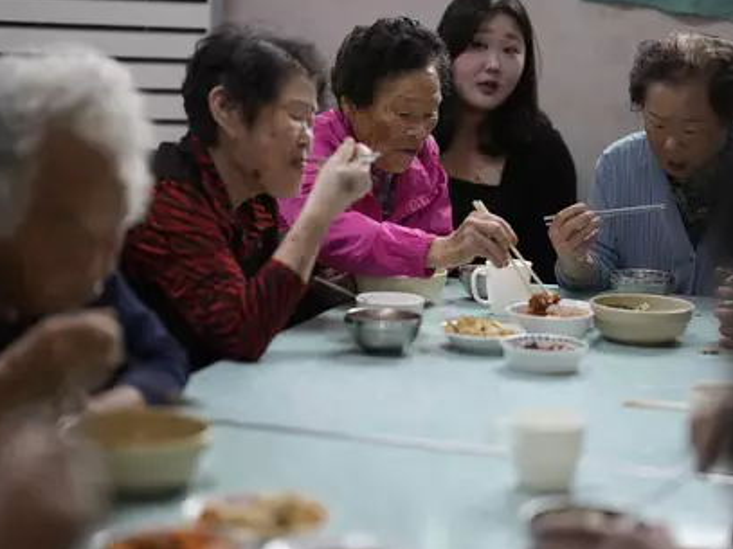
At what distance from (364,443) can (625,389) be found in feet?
2.09

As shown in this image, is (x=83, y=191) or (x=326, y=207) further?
(x=326, y=207)

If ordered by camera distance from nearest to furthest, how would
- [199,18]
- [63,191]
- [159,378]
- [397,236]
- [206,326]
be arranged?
[63,191] < [159,378] < [206,326] < [397,236] < [199,18]

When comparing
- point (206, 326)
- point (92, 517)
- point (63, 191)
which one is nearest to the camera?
point (92, 517)

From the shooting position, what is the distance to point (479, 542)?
1.52m

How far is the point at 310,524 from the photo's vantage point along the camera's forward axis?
147cm

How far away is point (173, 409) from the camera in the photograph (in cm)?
182

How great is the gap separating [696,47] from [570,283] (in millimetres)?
702

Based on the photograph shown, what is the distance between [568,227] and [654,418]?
3.73ft

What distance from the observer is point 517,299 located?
2.97m

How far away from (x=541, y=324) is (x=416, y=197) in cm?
86

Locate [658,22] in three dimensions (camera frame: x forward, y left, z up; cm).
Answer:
(414, -93, 80)

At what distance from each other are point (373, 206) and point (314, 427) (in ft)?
4.53

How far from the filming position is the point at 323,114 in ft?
10.8

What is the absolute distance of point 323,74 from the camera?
2561mm

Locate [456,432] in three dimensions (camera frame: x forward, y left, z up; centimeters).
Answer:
(199, -14, -24)

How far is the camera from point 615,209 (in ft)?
11.4

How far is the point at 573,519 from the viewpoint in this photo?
1424 millimetres

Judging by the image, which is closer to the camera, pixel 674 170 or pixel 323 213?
pixel 323 213

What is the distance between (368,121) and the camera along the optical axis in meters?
3.25

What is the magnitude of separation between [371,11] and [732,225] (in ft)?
12.2

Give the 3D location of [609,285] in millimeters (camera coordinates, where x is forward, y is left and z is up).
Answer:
(3420, -637, -28)
